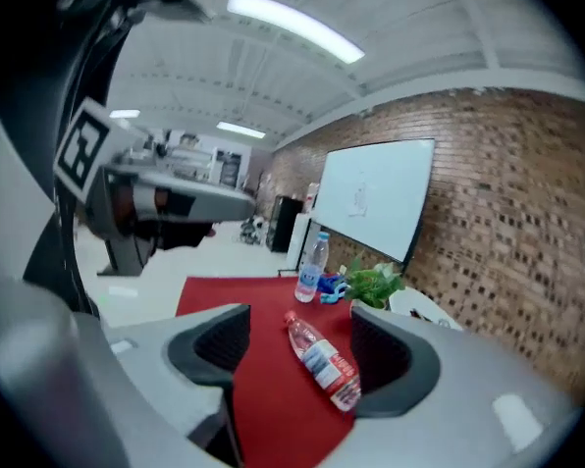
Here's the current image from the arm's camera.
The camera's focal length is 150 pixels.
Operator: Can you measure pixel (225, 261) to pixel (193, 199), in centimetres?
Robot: ~235.4 centimetres.
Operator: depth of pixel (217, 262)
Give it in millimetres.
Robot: ~2130 millimetres.
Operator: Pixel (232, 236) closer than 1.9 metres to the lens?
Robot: No.
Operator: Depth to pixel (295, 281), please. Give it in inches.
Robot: ~20.8 inches.
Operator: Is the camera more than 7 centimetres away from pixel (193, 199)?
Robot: Yes.
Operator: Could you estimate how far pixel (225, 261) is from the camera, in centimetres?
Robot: ~220.8 centimetres.
